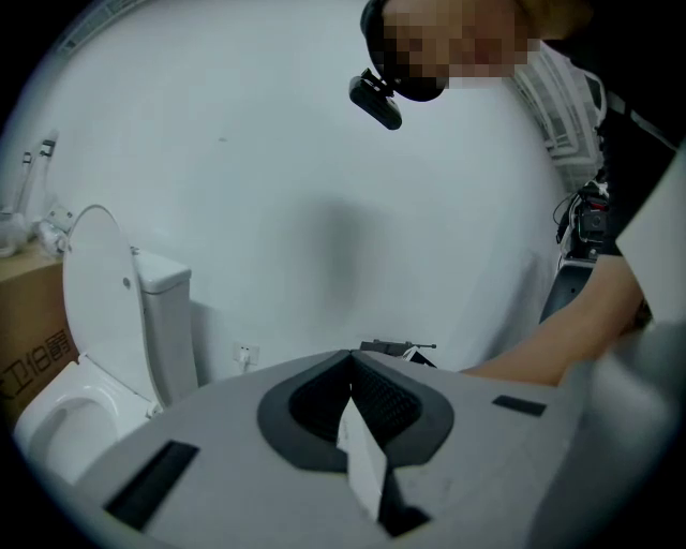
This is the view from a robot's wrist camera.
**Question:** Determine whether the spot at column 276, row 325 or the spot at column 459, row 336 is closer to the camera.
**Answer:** spot at column 276, row 325

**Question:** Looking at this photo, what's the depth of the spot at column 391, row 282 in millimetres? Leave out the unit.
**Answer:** 514

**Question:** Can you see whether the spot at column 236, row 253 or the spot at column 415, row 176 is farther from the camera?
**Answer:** spot at column 415, row 176

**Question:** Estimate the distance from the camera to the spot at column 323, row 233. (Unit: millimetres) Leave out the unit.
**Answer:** 430

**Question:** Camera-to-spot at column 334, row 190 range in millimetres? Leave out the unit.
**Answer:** 409

